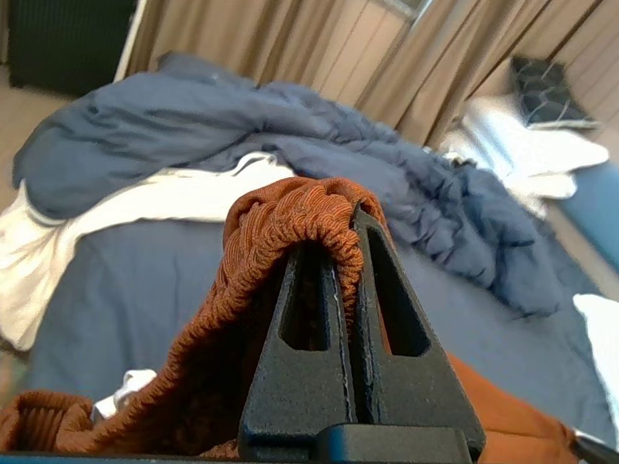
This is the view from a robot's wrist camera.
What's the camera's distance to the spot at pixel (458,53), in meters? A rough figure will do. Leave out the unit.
2.2
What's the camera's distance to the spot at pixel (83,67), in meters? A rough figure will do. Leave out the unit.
1.9
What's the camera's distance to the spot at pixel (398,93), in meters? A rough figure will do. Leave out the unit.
2.3
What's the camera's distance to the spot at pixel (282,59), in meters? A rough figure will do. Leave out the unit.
2.1
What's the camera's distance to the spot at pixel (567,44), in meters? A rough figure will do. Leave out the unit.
2.2
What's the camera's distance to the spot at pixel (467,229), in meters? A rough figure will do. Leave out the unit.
1.3
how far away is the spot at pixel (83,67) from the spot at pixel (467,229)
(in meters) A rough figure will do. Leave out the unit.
1.8
